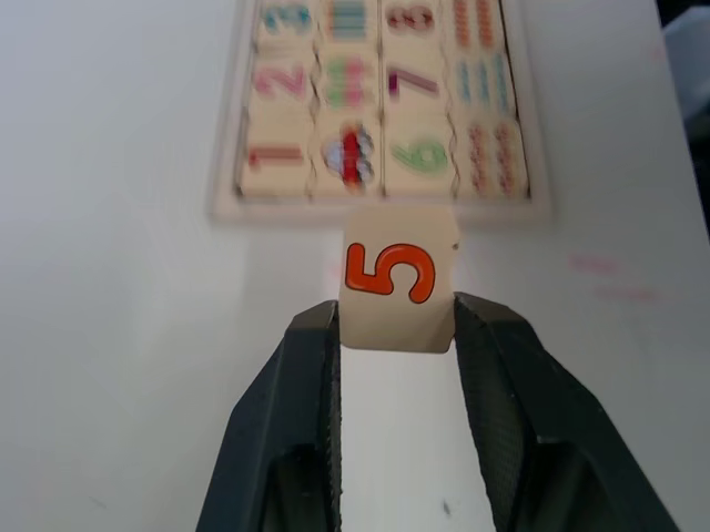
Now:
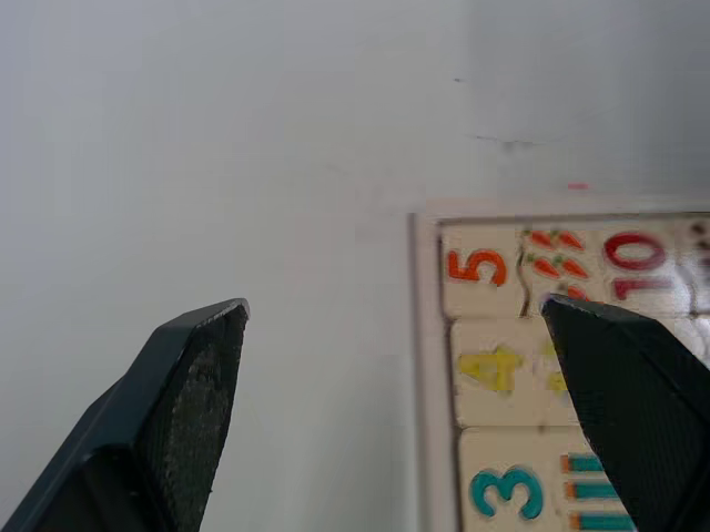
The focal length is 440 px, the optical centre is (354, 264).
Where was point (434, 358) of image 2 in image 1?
out of view
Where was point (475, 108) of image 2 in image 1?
out of view
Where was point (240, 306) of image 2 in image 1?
on the gripper
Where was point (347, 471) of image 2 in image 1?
[181, 19]
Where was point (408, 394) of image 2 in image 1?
out of view
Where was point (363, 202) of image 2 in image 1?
out of view
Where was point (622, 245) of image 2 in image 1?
out of view
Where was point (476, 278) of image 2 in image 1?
out of view
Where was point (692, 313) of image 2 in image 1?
out of view
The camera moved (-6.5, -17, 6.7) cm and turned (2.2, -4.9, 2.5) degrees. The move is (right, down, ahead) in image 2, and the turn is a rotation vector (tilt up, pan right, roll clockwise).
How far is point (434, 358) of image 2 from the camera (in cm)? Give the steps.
Match in image 1: out of view, so can't triangulate
Estimated depth ≈ 15.4 cm
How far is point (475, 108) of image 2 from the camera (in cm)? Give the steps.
Match in image 1: out of view, so can't triangulate
Estimated depth ≈ 19.4 cm
